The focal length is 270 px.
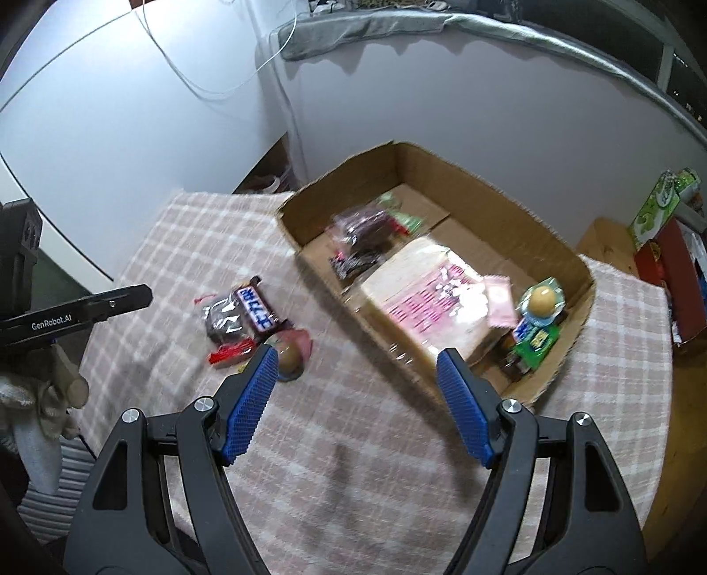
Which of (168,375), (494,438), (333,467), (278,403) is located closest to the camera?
(494,438)

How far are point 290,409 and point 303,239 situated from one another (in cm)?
17.0

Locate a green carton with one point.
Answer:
[659, 208]

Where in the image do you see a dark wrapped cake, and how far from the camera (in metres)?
[223, 320], 0.237 metres

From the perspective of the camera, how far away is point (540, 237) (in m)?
0.199

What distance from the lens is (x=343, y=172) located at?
267mm

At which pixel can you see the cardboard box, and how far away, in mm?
(556, 241), 185 mm

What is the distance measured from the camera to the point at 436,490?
0.155m

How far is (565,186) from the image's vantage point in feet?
1.744

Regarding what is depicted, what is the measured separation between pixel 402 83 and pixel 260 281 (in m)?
0.542

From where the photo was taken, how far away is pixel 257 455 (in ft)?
0.607

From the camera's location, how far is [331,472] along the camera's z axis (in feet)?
0.570

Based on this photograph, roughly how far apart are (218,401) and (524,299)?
8.80 inches

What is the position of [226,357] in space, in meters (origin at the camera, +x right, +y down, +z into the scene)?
(-0.120, 0.072, 0.226)

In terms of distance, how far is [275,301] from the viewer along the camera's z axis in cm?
26.4

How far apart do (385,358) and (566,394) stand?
0.568 ft

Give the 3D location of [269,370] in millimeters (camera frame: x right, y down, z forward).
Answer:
(-35, 37, 103)

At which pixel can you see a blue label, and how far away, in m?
[257, 309], 0.239 m

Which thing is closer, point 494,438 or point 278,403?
point 494,438

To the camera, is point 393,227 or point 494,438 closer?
point 494,438

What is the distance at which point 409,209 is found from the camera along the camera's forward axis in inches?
11.43

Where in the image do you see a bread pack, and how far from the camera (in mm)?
[424, 296], 198 mm

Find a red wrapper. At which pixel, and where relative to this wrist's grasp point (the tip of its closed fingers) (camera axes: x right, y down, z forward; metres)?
(230, 352), offset (-0.117, 0.031, 0.098)
